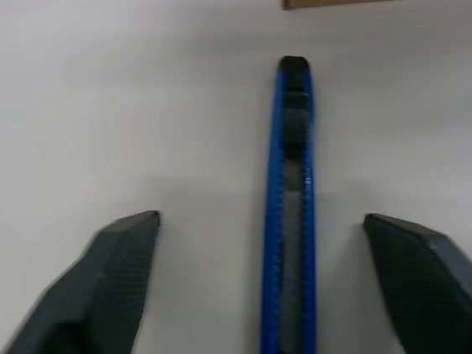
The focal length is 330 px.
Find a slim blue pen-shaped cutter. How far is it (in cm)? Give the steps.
Position in the image: (289, 277)
Endpoints: (265, 229), (314, 229)
Size in the image = 314 - 265 = 49 px
Actual size ≈ 1.4 cm
Distance from the camera = focal length * actual size / size in the image = 330 * 1.4 / 49 = 9.4 cm
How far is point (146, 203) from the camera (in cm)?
10.8
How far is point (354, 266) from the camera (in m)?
0.097
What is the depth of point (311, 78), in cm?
12.9
